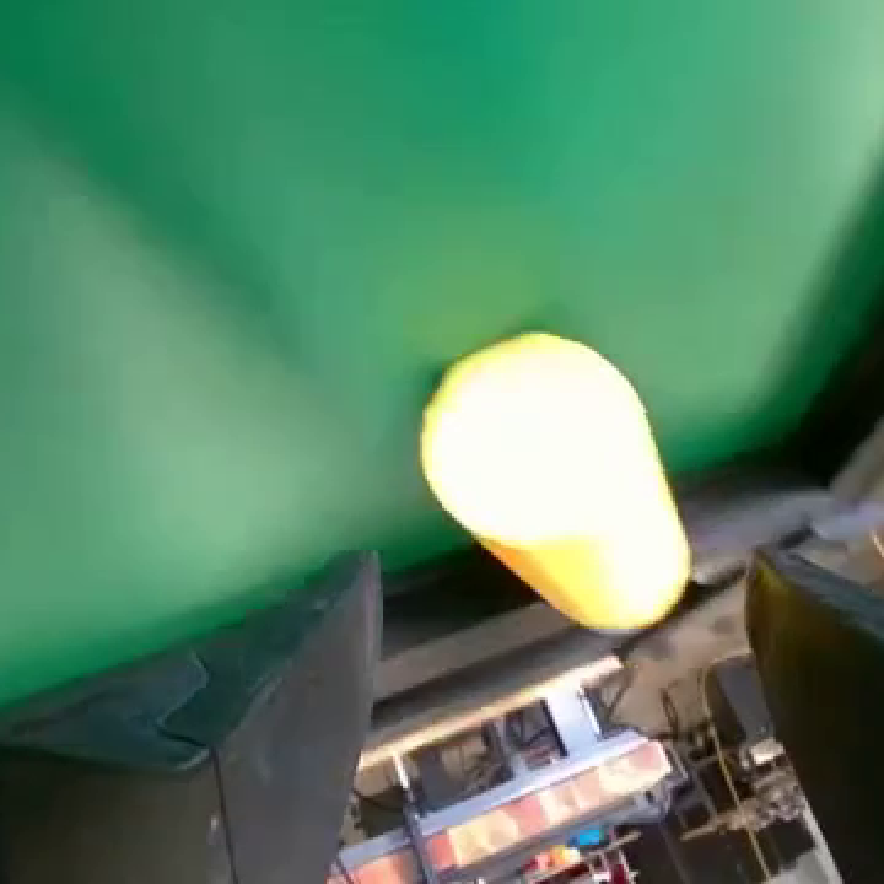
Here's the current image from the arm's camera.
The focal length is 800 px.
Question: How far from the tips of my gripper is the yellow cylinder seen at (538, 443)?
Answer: approximately 19 millimeters

